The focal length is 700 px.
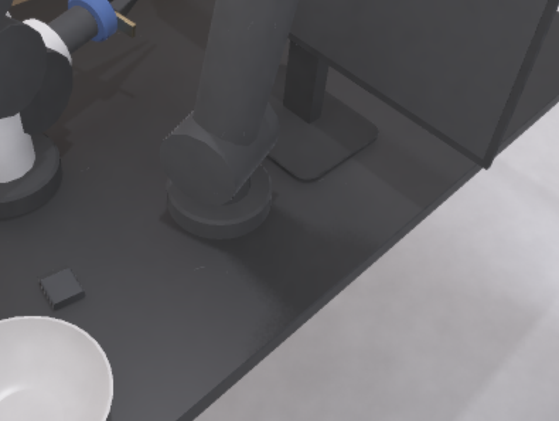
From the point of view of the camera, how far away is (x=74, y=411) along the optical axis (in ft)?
2.350

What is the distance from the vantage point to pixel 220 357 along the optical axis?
0.776 meters

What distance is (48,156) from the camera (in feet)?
2.983

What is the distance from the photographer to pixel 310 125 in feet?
3.382

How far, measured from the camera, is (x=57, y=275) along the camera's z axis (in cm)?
81.5

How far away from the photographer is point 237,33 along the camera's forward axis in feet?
2.221
